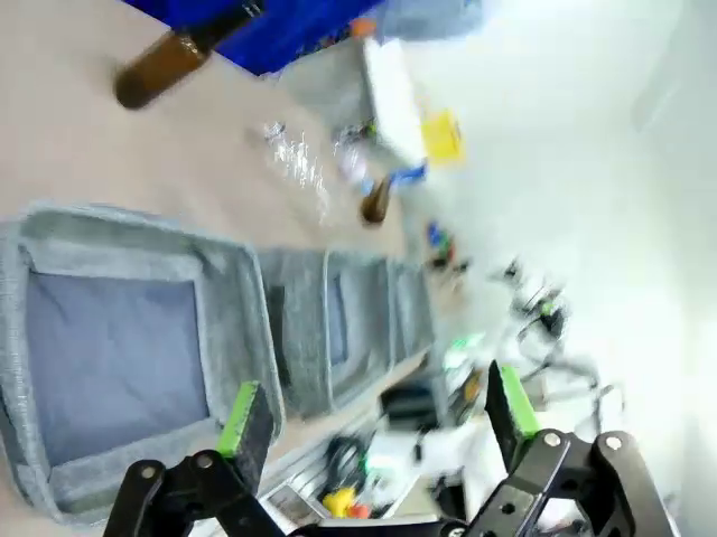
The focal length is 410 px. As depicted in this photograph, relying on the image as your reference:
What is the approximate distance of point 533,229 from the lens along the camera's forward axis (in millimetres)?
3476

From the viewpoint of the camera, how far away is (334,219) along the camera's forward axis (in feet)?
2.668

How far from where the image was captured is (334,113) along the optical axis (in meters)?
2.195

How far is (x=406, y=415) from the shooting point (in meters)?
2.498

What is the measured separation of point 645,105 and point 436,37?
2.749 metres

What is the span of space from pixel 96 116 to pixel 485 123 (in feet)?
11.174

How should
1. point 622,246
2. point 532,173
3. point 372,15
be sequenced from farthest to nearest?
point 532,173, point 622,246, point 372,15

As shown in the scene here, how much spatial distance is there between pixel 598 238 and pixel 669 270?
740 millimetres

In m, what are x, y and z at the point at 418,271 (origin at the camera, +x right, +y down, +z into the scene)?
(0.154, -0.010, 1.061)

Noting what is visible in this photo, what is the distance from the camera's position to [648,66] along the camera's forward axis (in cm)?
208.8

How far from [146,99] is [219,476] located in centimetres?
41.9

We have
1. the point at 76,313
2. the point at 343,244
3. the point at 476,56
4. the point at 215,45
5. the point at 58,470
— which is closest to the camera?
the point at 58,470

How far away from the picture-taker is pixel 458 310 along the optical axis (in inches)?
102.92

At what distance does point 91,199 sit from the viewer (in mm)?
322

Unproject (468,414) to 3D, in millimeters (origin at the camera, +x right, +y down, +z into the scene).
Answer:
(632, 811, 2208)

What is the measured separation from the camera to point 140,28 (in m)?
0.390

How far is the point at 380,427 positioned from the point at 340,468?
0.925 feet

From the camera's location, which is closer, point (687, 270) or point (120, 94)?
point (120, 94)

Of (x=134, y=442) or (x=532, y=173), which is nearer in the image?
(x=134, y=442)

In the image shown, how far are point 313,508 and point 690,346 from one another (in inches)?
138.95

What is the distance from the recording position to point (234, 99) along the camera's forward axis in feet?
1.839

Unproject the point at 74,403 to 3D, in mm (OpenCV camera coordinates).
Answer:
(-241, 108, 271)

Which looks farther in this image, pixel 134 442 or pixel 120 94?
pixel 120 94
